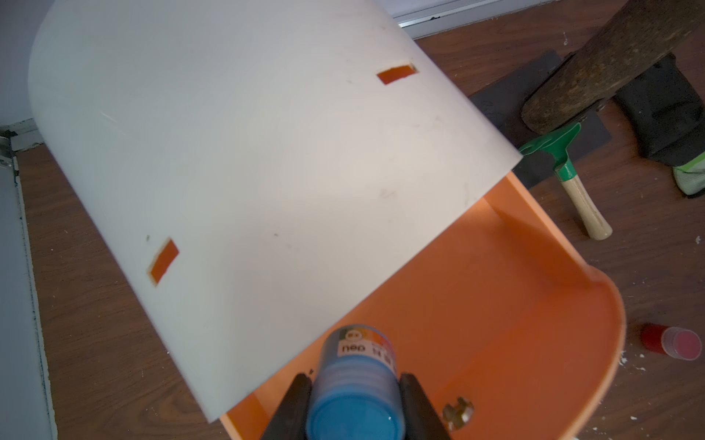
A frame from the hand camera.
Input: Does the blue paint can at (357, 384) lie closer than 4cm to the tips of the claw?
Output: yes
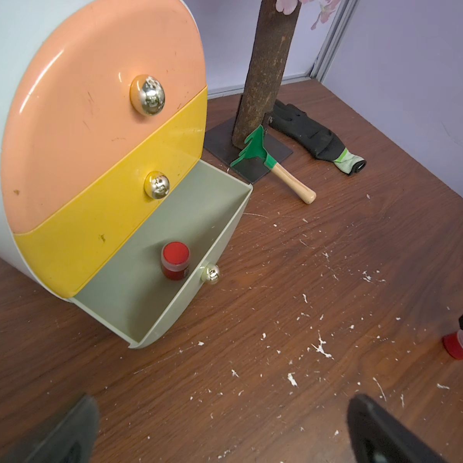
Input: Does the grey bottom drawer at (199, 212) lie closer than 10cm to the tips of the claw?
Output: no
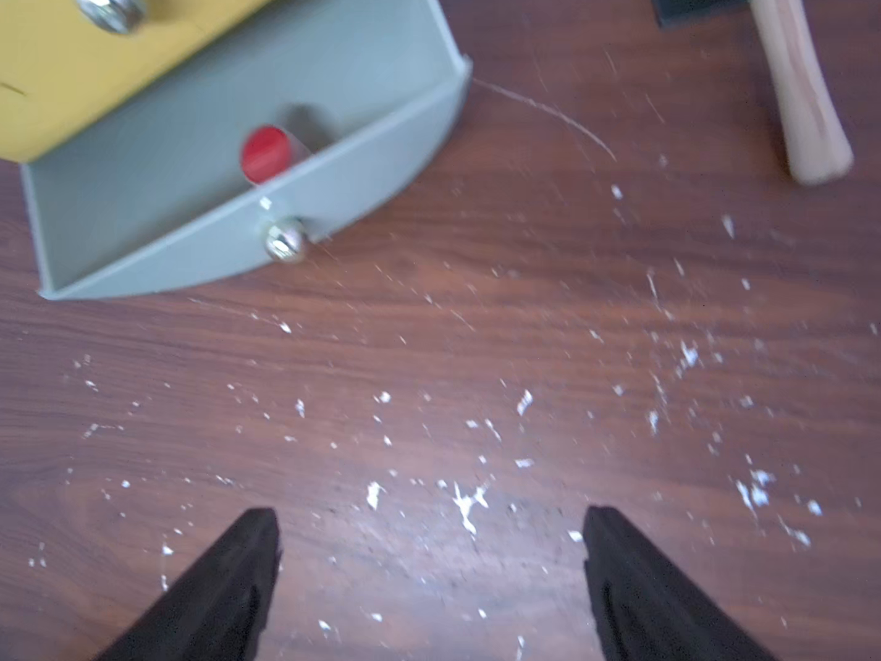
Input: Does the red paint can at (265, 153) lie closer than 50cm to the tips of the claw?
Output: yes
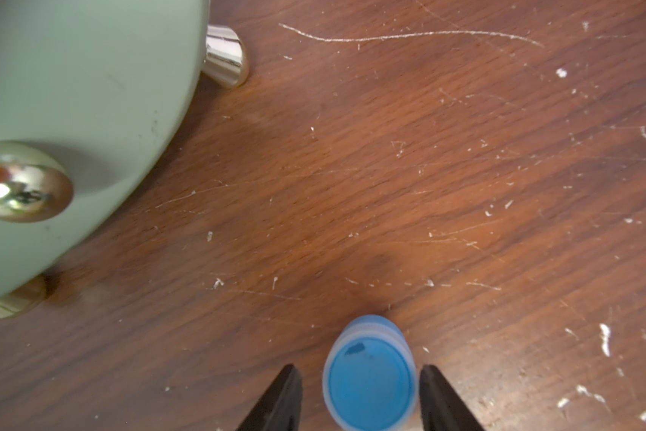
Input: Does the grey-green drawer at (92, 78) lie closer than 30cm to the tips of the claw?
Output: yes
